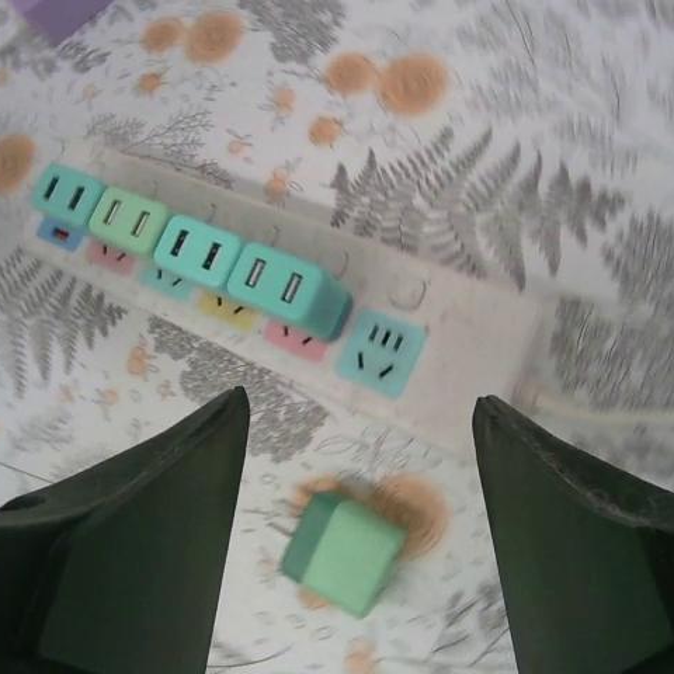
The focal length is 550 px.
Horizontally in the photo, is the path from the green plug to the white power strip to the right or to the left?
right
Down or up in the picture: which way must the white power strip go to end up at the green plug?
down
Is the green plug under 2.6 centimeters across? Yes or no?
No
